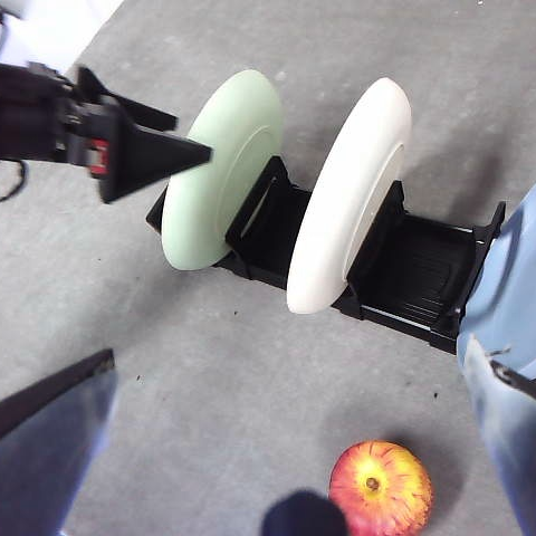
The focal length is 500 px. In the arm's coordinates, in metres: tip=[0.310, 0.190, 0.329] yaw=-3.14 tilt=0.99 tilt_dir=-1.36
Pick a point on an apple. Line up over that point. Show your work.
Apple: pixel (382, 488)
Where the gripper would land: (407, 509)
Offset right in the picture ~ -0.015 m
Offset up in the picture ~ 0.013 m
Picture right, in the arm's axes = (cos(yaw), sin(yaw)) = (cos(-3.14), sin(-3.14)) = (-1.000, -0.002)
Picture up, in the arm's axes = (-sin(yaw), cos(yaw)) = (0.002, -1.000)
Move = offset right * picture right + offset up * picture up = -0.015 * (-1.000, -0.002) + 0.013 * (0.002, -1.000) = (0.015, -0.013) m
Target = tip + move = (0.310, 0.190) + (0.015, -0.013) = (0.325, 0.177) m
Distance to move = sqrt(0.015**2 + (-0.013)**2) = 0.01985 m
Lined up already (within 0.02 m)? 0.01985 < 0.02, so yes
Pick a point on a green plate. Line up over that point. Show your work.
Green plate: pixel (226, 168)
Where the gripper would land: (407, 509)
Offset right in the picture ~ -0.109 m
Offset up in the picture ~ 0.247 m
Picture right, in the arm's axes = (cos(yaw), sin(yaw)) = (cos(-3.14), sin(-3.14)) = (-1.000, -0.002)
Picture up, in the arm's axes = (-sin(yaw), cos(yaw)) = (0.002, -1.000)
Move = offset right * picture right + offset up * picture up = -0.109 * (-1.000, -0.002) + 0.247 * (0.002, -1.000) = (0.109, -0.247) m
Target = tip + move = (0.310, 0.190) + (0.109, -0.247) = (0.419, -0.057) m
Distance to move = sqrt(0.109**2 + (-0.247)**2) = 0.270 m
Lined up already (within 0.02 m)? 0.270 >= 0.02, so no
